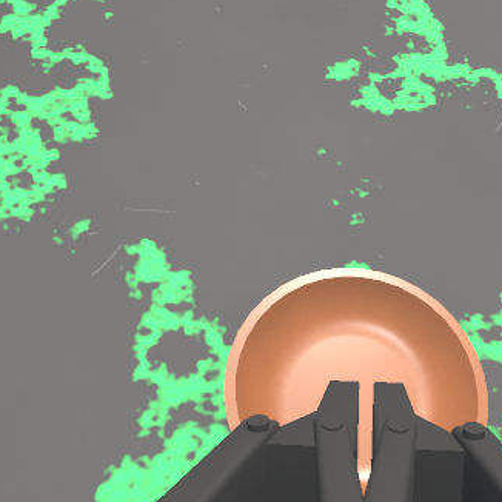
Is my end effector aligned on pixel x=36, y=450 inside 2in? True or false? False.
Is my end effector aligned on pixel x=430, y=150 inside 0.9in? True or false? False.
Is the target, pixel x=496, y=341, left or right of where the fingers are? Right.
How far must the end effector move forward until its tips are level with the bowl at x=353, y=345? Approximately 1.7in.
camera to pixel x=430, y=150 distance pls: Approximately 10.2in.
